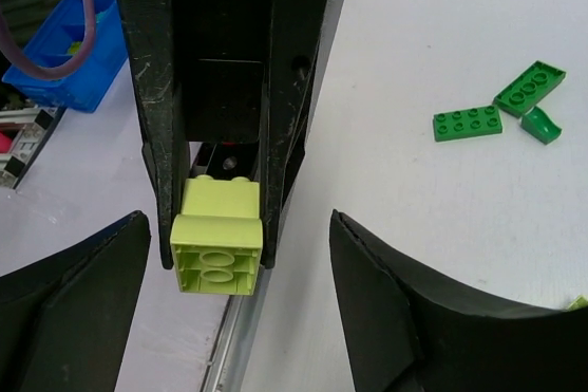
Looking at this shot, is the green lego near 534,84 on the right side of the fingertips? yes
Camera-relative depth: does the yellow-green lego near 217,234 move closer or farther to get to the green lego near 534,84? farther
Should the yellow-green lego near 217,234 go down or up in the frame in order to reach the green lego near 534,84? up
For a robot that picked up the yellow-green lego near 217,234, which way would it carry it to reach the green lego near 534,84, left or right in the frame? right
